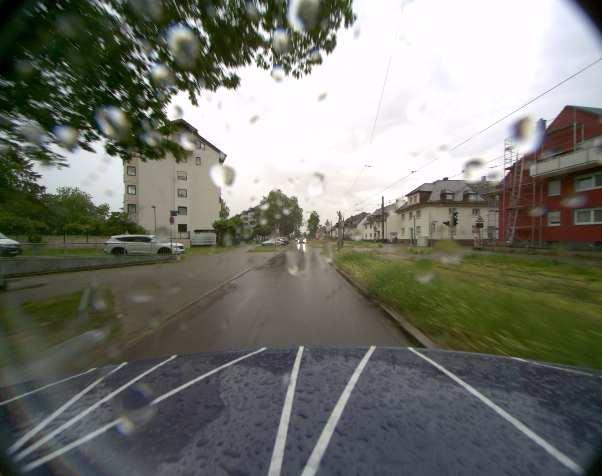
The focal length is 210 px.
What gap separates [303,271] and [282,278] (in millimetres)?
2072

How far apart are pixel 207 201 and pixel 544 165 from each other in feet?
131

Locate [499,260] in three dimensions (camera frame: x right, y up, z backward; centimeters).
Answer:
(1126, -126, -1198)

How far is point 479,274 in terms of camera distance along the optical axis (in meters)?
9.52

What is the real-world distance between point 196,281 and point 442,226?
3640 centimetres

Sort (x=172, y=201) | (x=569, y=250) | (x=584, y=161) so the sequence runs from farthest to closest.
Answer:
(x=172, y=201), (x=569, y=250), (x=584, y=161)

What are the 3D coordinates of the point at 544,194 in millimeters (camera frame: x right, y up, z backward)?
(22244, 3940, -19369)

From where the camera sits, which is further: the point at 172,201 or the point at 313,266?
the point at 172,201

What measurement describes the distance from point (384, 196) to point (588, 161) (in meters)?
35.9

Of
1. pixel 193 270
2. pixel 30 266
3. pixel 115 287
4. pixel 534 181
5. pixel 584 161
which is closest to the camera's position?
pixel 115 287

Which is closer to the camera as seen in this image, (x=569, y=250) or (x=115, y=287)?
(x=115, y=287)

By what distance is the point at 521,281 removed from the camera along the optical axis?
8294 millimetres

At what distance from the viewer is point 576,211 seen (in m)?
17.3

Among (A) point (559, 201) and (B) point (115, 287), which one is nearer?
(B) point (115, 287)

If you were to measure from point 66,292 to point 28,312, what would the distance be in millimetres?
2555

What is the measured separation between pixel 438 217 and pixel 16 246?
43.5 m

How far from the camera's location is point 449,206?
109 ft

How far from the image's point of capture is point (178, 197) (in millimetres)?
32807

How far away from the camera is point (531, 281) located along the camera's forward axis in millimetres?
8243

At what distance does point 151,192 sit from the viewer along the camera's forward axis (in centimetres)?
3144

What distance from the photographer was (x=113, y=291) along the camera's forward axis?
6.79 m

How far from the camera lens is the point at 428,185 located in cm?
3764

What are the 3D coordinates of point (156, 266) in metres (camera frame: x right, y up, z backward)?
(-8.93, -1.74, -13.07)
